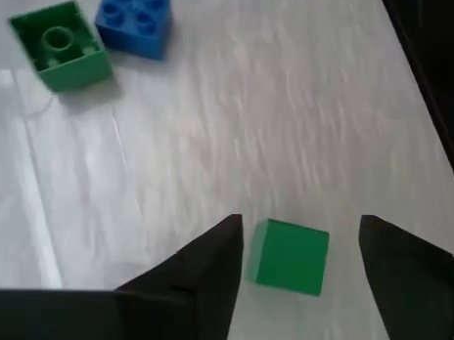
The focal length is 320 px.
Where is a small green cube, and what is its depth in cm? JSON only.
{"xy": [288, 255], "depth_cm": 13.7}
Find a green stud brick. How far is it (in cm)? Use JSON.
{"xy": [60, 45], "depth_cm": 15.8}
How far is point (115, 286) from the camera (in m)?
0.155
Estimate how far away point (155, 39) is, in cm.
16.6
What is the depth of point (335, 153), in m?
0.199
